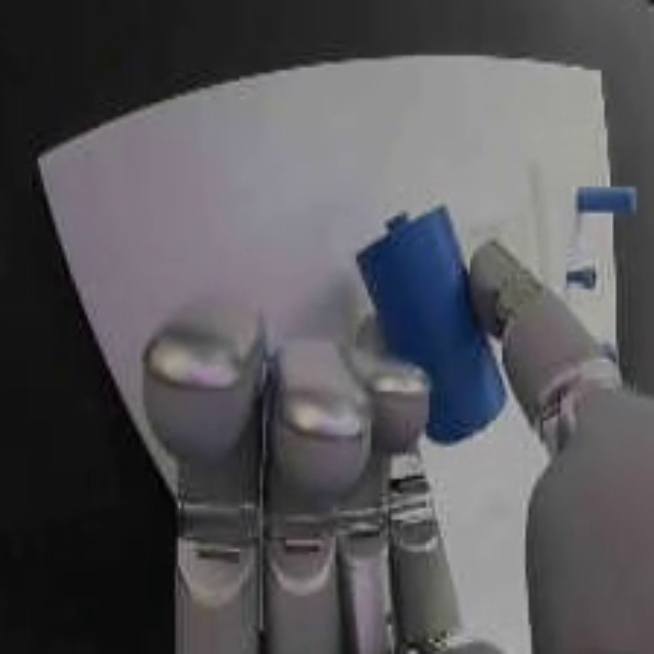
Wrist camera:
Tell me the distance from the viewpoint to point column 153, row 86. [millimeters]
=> 108 millimeters
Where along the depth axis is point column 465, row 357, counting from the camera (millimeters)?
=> 123 millimeters
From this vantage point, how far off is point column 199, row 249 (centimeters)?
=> 11.8 centimeters
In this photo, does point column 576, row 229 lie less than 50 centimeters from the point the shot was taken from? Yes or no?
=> Yes
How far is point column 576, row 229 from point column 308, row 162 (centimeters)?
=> 21.5 centimeters
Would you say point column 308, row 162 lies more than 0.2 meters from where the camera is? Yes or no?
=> No
